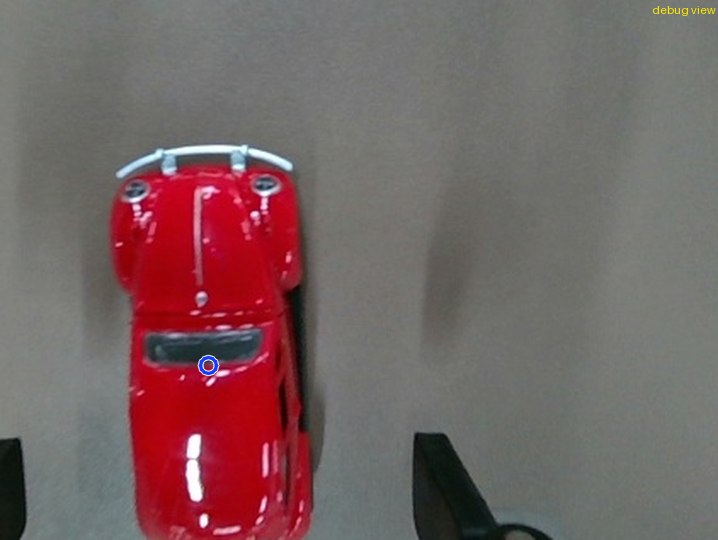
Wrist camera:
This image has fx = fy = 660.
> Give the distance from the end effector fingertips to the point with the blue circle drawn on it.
0.030 m.
